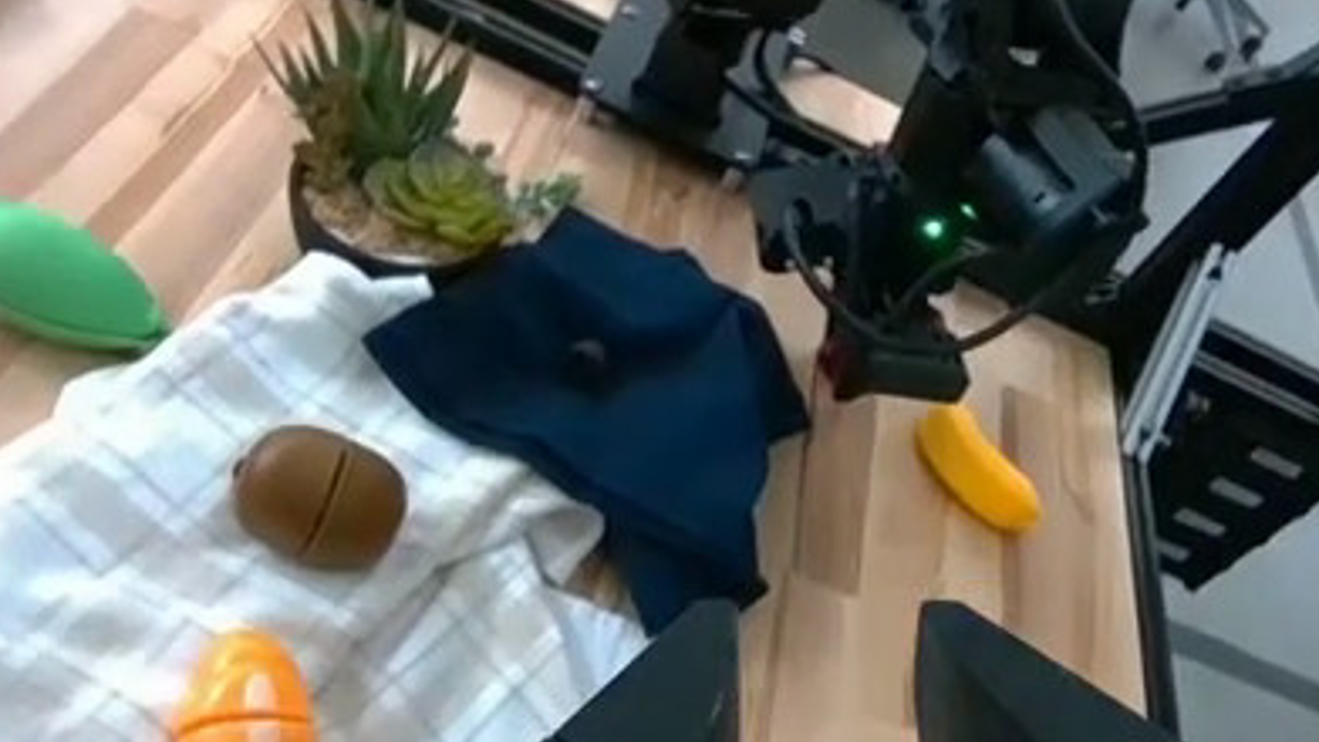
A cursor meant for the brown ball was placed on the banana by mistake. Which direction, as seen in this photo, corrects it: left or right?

Left

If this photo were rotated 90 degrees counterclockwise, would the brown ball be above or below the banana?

Below

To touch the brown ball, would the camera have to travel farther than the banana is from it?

No

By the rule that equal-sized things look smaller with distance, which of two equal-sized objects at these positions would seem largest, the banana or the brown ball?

The brown ball

